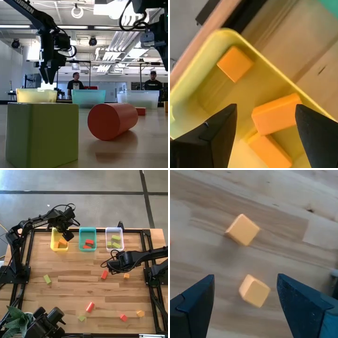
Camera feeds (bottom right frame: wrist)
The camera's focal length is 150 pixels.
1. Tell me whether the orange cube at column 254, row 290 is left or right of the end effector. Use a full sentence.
Horizontally, the orange cube at column 254, row 290 is offset from the gripper to the right.
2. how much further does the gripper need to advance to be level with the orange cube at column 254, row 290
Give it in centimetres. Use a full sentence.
In the gripper's forward direction, the gap from the tips to the orange cube at column 254, row 290 measures 7.8 cm.
